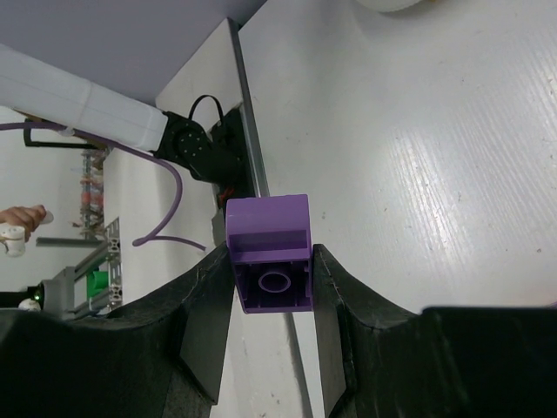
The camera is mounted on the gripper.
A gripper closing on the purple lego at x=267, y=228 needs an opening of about 31 millimetres.
